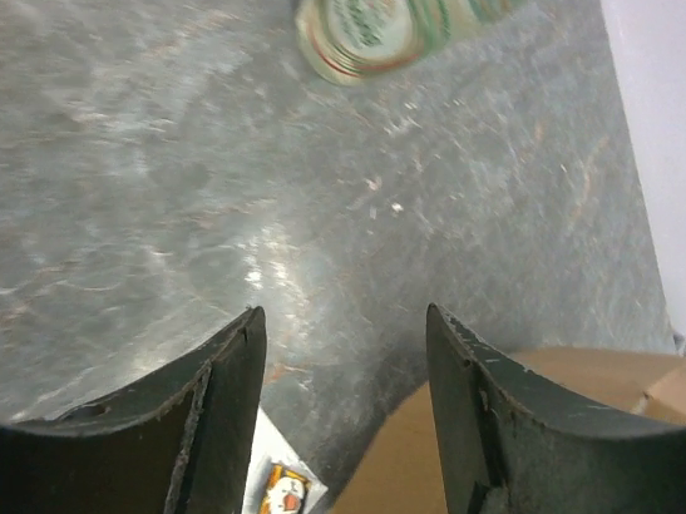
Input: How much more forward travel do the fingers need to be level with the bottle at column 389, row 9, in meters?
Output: 0.153 meters
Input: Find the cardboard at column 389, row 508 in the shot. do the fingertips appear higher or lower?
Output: higher
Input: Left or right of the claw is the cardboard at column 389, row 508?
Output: right
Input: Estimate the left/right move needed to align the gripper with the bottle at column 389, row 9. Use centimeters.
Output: 2.1 centimeters right
